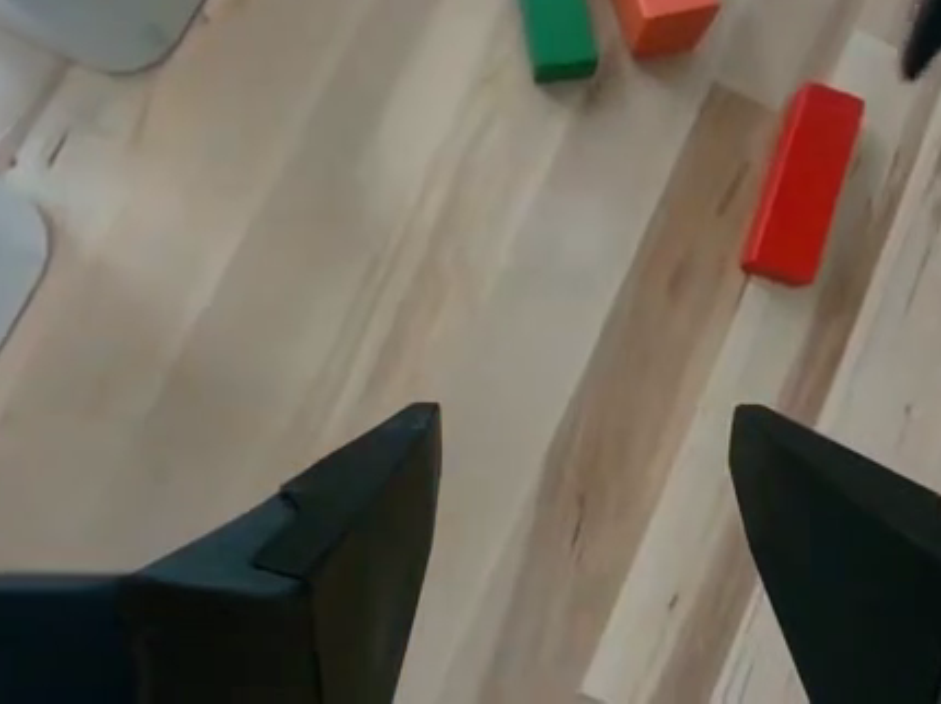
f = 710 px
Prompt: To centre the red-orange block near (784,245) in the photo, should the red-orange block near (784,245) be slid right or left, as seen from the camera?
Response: left

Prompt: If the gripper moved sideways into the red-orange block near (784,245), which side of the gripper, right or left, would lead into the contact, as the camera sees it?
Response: right

